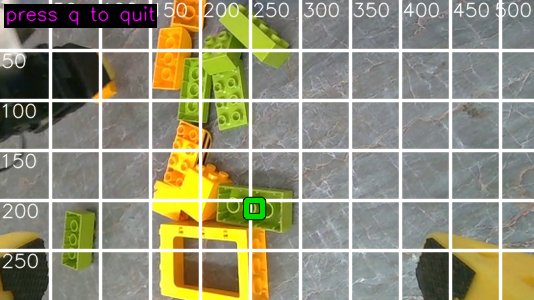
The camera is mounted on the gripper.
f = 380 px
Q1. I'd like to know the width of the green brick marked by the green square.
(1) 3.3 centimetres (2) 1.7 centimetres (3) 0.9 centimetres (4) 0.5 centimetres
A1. 1

